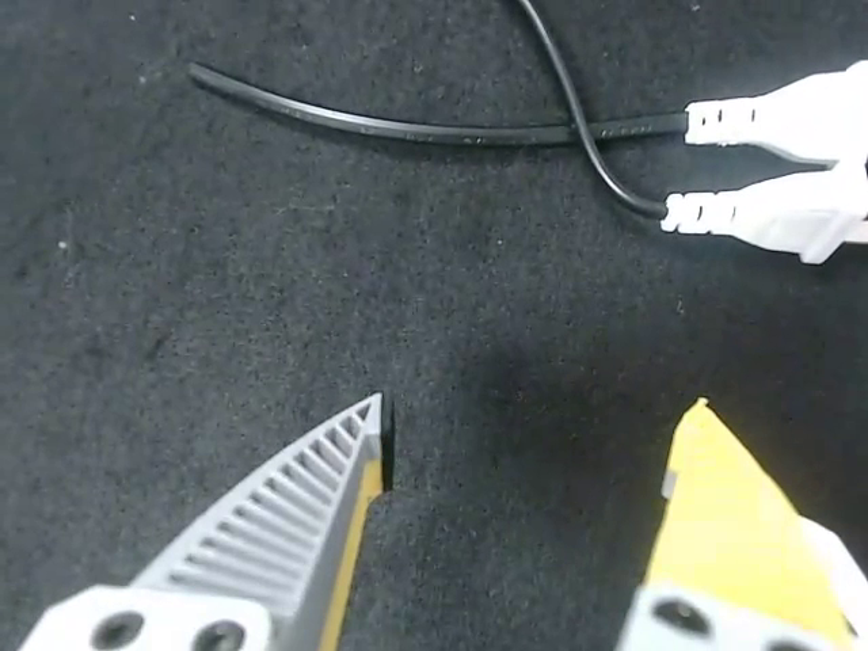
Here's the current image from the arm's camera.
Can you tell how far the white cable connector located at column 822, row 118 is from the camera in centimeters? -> 13.9 centimetres
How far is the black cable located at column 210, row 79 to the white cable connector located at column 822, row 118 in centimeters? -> 14.8 centimetres
